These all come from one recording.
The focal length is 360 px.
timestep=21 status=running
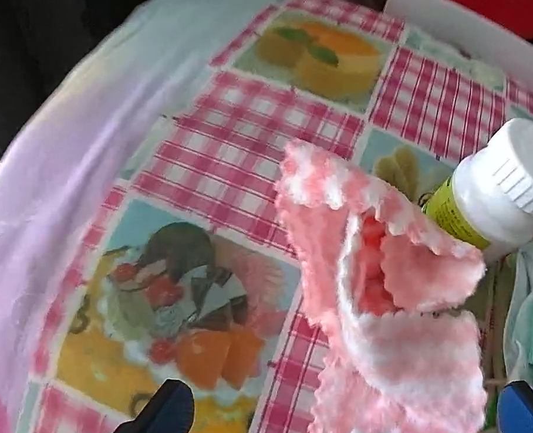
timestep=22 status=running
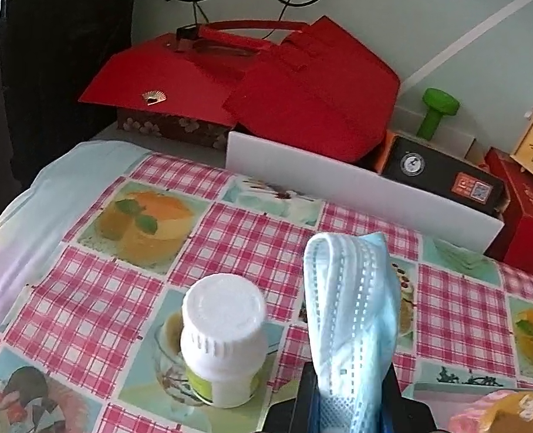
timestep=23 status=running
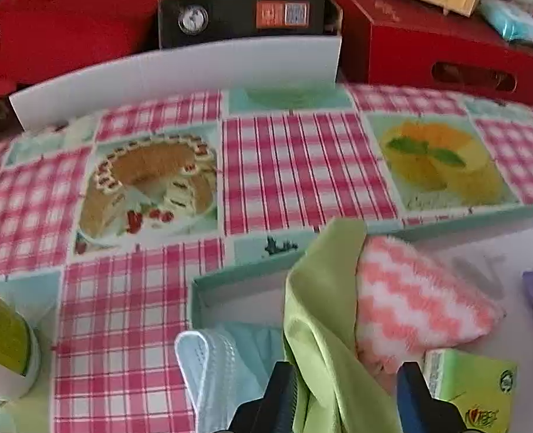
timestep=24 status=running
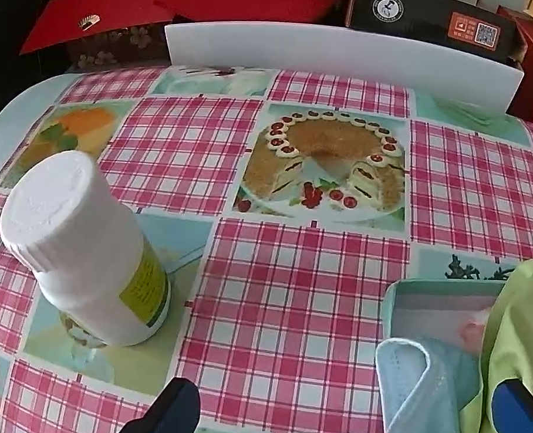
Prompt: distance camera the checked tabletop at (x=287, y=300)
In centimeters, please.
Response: 19.4

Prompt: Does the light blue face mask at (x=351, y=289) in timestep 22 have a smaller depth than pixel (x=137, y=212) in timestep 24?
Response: yep

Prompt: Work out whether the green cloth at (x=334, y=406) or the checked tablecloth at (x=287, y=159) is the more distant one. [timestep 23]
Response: checked tablecloth

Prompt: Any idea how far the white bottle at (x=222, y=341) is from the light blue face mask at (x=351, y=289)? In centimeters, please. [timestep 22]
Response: 10.8

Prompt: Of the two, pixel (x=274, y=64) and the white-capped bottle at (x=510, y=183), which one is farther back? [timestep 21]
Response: pixel (x=274, y=64)

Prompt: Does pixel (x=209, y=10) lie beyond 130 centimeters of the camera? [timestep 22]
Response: nope

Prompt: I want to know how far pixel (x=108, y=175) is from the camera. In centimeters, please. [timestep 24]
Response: 26.7

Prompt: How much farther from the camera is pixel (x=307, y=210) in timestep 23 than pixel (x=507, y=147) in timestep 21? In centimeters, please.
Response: 11.3

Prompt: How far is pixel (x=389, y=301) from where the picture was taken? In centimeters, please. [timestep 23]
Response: 15.0

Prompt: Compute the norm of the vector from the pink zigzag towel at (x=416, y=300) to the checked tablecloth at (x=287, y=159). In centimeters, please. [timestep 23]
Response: 16.3

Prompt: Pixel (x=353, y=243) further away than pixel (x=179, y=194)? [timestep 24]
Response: nope

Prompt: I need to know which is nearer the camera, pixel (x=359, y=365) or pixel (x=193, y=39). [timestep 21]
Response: pixel (x=359, y=365)

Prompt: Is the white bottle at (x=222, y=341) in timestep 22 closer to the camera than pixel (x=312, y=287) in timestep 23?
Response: nope

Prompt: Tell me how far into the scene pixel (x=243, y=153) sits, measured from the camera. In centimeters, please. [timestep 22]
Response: 49.6

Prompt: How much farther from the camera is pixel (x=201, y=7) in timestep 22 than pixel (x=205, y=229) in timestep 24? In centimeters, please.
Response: 44.1

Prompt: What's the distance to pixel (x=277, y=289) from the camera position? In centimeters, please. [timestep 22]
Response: 33.5

